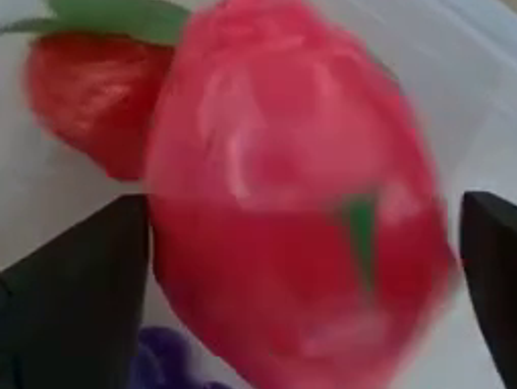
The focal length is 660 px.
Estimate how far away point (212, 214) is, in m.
0.089
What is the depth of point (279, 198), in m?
0.086
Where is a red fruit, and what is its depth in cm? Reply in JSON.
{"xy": [306, 263], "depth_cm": 8.7}
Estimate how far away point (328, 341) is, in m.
0.090
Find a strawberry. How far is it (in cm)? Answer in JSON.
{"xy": [98, 62], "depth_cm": 11.8}
